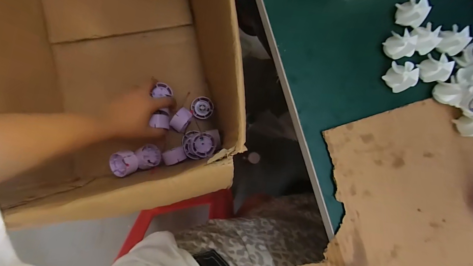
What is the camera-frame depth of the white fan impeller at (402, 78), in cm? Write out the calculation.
Edge pixels: (381, 77), (418, 77)
True span across the line of sight ≈ 4.2 cm
Span in the image = 418 - 381 = 37 px
Focal length ≈ 220 px
Distance = focal length · true span / span in the image = 220 · 4.2 / 37 = 25.0 cm
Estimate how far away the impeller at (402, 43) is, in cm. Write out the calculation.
Edge pixels: (382, 43), (416, 43)
True span across the line of sight ≈ 3.9 cm
Span in the image = 416 - 382 = 34 px
Distance = focal length · true span / span in the image = 220 · 3.9 / 34 = 25.2 cm
